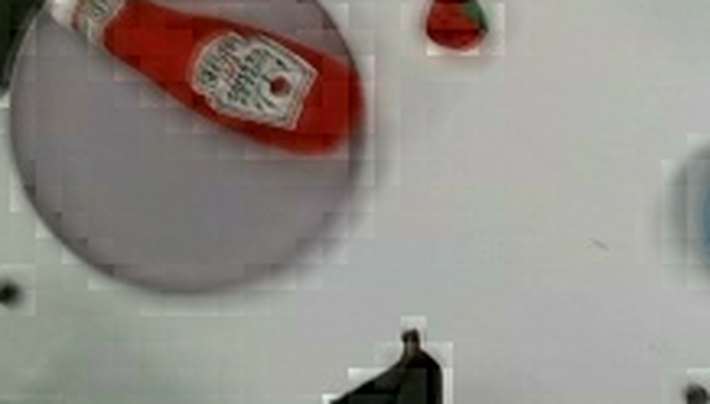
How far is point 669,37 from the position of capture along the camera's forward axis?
0.672m

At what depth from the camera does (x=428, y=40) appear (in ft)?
2.243

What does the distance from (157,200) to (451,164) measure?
0.644 feet

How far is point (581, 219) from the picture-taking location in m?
0.671

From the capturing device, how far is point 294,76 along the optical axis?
649mm

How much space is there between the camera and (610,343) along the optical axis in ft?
2.194

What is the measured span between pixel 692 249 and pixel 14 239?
1.492 ft

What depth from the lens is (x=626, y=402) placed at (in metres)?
0.665

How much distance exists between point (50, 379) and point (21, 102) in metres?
0.184

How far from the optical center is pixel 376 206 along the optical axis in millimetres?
682

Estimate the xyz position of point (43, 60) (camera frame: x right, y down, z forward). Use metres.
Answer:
(-0.203, -0.093, 0.693)

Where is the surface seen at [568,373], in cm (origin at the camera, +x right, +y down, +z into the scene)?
(14.4, 11.7, 67.0)

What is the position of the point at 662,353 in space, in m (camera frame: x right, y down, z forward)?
(0.209, 0.104, 0.666)

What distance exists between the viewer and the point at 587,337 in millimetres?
669

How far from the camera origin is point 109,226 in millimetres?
691

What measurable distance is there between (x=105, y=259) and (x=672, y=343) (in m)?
0.385

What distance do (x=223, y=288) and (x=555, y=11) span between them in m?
0.294

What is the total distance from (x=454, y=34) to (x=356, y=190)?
12.6 cm
